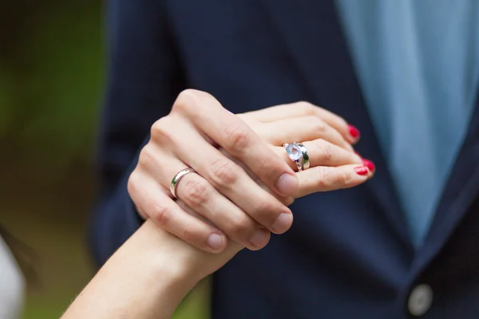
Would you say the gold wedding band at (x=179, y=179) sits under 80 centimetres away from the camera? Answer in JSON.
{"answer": true}

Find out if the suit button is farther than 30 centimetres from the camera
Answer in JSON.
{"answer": true}

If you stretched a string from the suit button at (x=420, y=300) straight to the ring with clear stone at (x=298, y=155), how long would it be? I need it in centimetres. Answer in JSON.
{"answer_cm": 15.0}

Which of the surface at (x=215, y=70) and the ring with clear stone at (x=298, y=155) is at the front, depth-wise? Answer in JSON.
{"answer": "ring with clear stone at (x=298, y=155)"}

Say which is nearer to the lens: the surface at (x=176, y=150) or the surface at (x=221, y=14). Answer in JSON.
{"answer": "surface at (x=176, y=150)"}

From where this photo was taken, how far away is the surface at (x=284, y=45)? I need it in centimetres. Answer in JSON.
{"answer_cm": 60.6}

